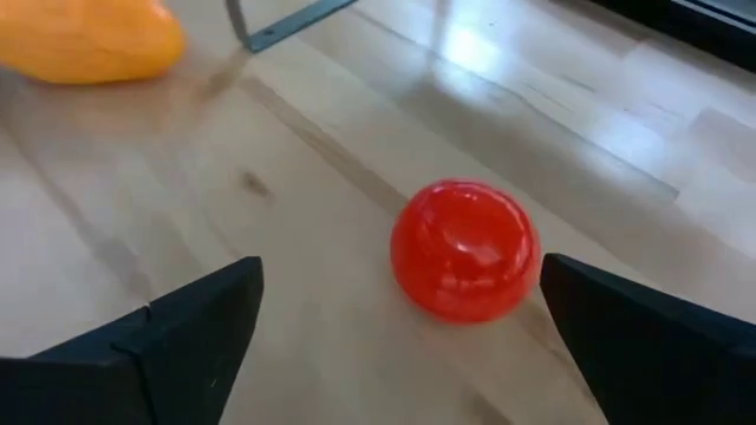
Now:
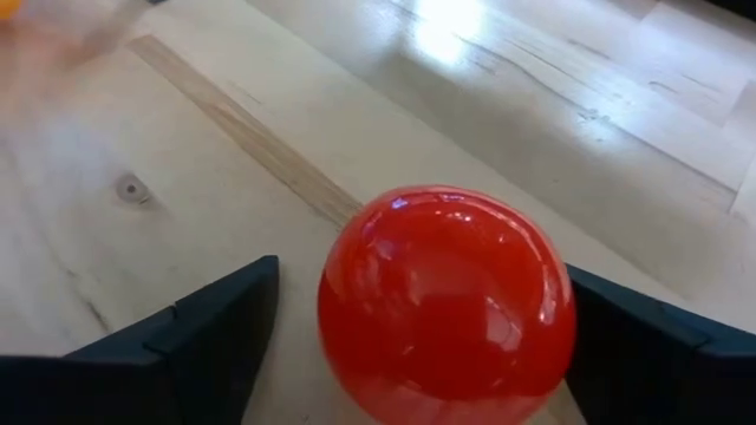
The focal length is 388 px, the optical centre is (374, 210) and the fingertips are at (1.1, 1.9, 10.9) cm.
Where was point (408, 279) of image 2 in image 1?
[439, 232]
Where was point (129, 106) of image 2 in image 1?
[244, 128]
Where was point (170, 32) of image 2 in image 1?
[267, 74]
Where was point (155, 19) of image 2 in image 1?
[256, 64]
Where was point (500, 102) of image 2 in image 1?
[505, 124]
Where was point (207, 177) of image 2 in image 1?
[300, 177]
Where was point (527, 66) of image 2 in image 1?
[527, 97]
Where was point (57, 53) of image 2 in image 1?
[194, 91]
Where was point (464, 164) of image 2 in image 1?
[477, 169]
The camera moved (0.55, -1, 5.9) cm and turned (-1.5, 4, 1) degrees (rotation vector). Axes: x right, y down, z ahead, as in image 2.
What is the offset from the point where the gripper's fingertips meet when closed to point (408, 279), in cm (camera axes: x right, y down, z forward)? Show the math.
Same point in image 1: (439, 232)
Lens distortion: small
With the camera's turn undone = (439, 232) rotated by (1.5, -4, -1) degrees = (412, 221)
Parallax in y = 221 - 279 = -58 px
Pixels from centre = 221 - 210 = 11 px
Depth = (focal length * move down - pixels from centre * move ahead) / parallax = (388 * (-1) - 11 * 5.9) / (-58) = (-388 - 64.9) / (-58) = -452.9 / (-58) = 7.8 cm
Right of the camera = (x - centre x) * depth / focal length = (408 - 374) * 7.8 / 388 = 0.7 cm
Down from the camera = (y - centre y) * depth / focal length = (279 - 210) * 7.8 / 388 = 1.4 cm
From the fingertips = (right, down, depth) - fingertips = (0.7, 1.4, 7.8) - (1.1, 1.9, 10.9) = (-0.4, -0.5, -3.1) cm
If I closed now, would that point be between the fingertips? maybe
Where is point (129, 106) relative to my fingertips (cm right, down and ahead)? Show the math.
Same point in image 1: (244, 128)
Lens distortion: small
With the camera's turn undone = (244, 128) rotated by (1.5, -4, -1) degrees = (211, 118)
Parallax in x = 211 - 129 = 82 px
Pixels from centre = 211 - 374 = -163 px
Depth = (focal length * move right - pixels from centre * move ahead) / parallax = (388 * 0.55 - (-163) * 5.9) / 82 = (213.4 - (-961.7)) / 82 = 1175.1 / 82 = 14.3 cm
Right of the camera = (x - centre x) * depth / focal length = (129 - 374) * 14.3 / 388 = -9.0 cm
Down from the camera = (y - centre y) * depth / focal length = (106 - 210) * 14.3 / 388 = -3.8 cm
From the fingertips = (right, down, depth) - fingertips = (-9.0, -3.8, 14.3) - (1.1, 1.9, 10.9) = (-10.1, -5.7, 3.4) cm
If I closed now, would that point be between the fingertips? no
